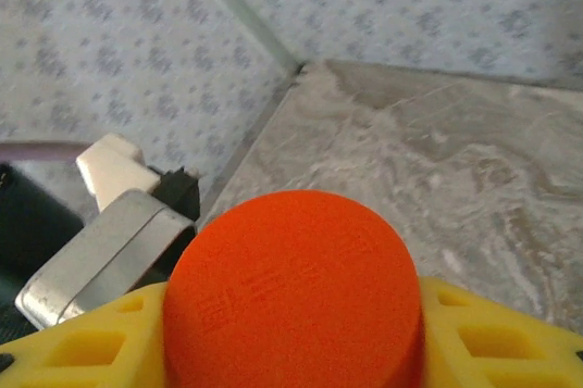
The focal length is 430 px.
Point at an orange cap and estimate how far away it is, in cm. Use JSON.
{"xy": [294, 302], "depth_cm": 8.1}
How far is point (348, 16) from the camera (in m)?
0.675
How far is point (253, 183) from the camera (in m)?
0.771
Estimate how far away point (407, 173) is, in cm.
59.1
